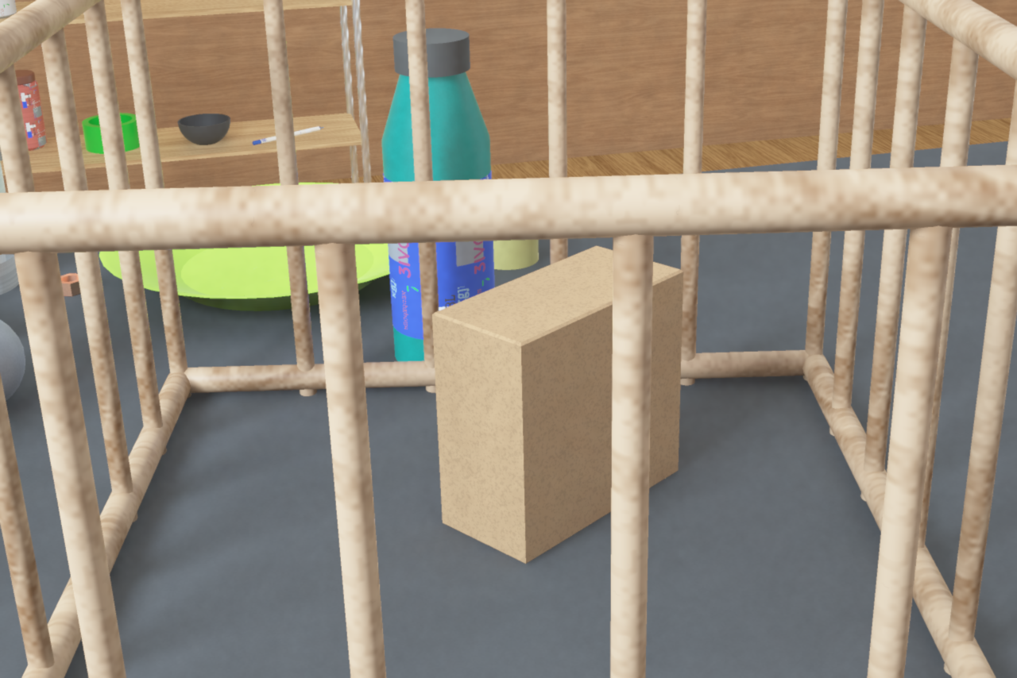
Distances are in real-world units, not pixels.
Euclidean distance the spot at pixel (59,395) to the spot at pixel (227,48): 368.0 centimetres.
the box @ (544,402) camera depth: 43.7 centimetres.
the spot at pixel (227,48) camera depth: 378.0 centimetres.
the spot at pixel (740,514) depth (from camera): 47.9 centimetres.
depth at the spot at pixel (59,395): 24.9 centimetres.
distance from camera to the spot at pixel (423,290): 55.4 centimetres.
